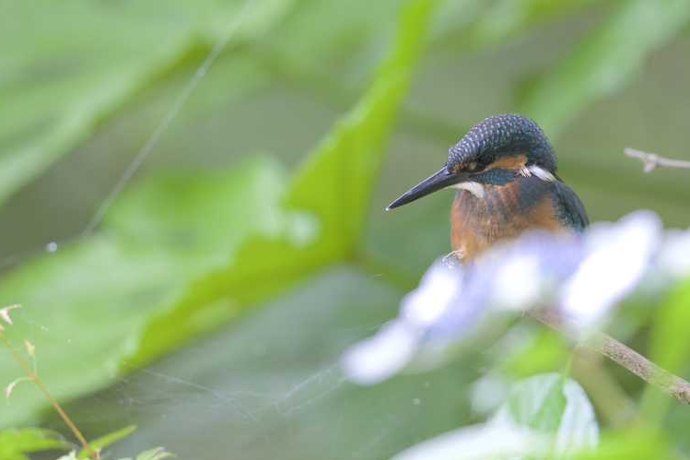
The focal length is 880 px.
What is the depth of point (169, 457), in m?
0.278
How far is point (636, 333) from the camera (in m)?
0.219
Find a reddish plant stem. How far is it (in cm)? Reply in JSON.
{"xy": [53, 404], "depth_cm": 31.8}
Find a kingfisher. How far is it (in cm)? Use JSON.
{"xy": [501, 187], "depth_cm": 22.6}
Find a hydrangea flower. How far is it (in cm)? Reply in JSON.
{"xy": [534, 283], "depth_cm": 22.2}
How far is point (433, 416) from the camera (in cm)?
25.0
